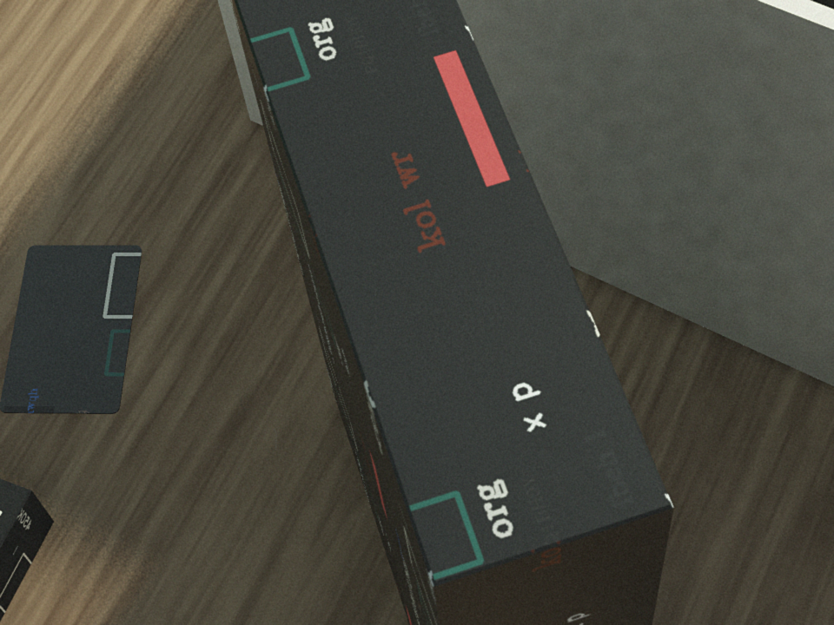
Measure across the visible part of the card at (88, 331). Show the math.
Real size ≈ 5.4 cm
Opposite edges: (15, 321), (129, 337)
Size in pixels = √((129 - 15)² + (337 - 321)²) = 115 px
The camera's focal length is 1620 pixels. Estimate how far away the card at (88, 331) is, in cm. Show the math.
Distance from the camera = focal length × real size / size in pixels = 1620 × 5.4 / 115 = 76.1 cm
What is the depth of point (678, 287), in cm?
69.5
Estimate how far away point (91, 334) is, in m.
0.73
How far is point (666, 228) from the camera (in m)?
0.66
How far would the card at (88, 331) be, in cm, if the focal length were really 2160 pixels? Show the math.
Distance from the camera = focal length × real size / size in pixels = 2160 × 5.4 / 115 = 101.4 cm
